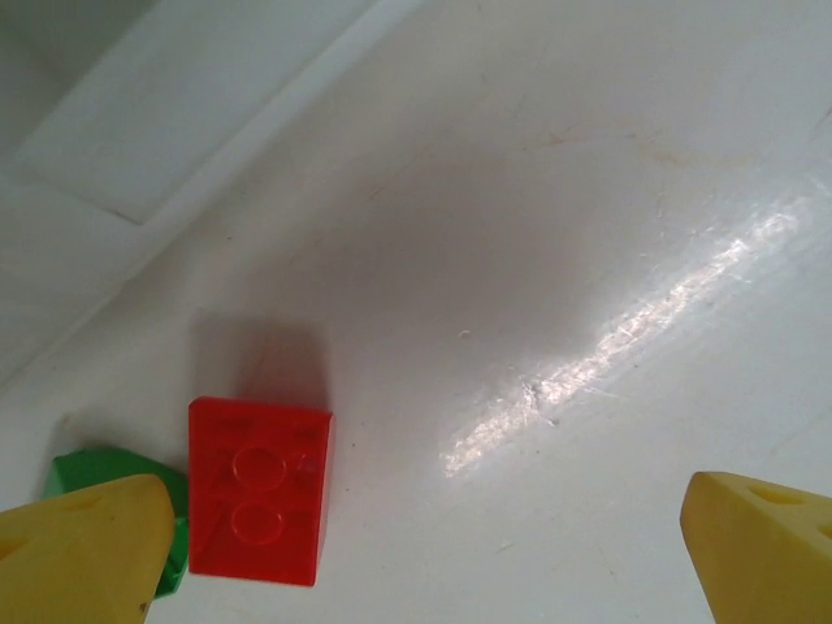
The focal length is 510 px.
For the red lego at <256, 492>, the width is 0.031 meters.
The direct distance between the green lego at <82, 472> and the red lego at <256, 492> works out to 0.050 meters.
